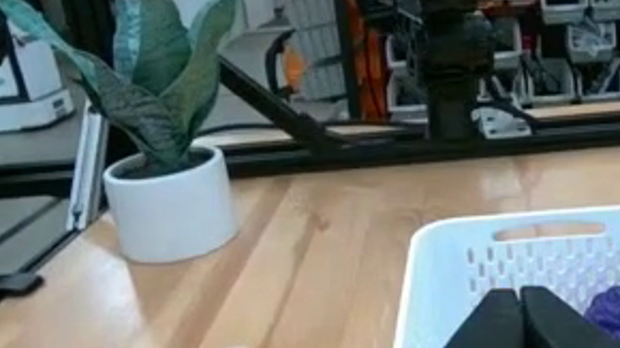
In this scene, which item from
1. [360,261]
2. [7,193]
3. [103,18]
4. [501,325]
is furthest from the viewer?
[7,193]

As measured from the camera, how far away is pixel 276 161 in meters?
0.777

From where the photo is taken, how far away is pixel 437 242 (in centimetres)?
36.5

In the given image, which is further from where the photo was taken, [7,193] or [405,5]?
[7,193]

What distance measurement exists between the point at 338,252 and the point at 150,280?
0.488ft

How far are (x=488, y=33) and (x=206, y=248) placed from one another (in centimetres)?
35.3

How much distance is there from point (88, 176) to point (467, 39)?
40.1 centimetres

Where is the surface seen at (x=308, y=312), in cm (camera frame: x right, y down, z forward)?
(0.1, 9.6, 48.2)

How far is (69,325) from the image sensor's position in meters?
0.526

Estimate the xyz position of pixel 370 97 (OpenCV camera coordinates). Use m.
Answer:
(0.244, -0.299, 2.716)

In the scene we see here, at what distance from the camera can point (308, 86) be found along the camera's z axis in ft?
10.281

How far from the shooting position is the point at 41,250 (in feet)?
2.211

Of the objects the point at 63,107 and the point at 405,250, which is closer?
the point at 405,250

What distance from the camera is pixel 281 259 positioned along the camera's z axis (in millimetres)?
570

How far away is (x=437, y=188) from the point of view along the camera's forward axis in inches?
26.14

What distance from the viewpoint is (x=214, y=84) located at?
1.946ft

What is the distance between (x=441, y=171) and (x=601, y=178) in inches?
6.52

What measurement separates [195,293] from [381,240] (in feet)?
0.493

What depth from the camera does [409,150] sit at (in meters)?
0.742

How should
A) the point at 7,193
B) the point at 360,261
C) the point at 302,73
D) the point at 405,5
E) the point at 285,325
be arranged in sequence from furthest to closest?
1. the point at 302,73
2. the point at 7,193
3. the point at 405,5
4. the point at 360,261
5. the point at 285,325

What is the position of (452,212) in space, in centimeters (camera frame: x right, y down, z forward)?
(12.6, 3.4, 60.0)

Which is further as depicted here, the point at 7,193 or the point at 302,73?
the point at 302,73

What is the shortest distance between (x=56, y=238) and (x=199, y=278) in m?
0.203
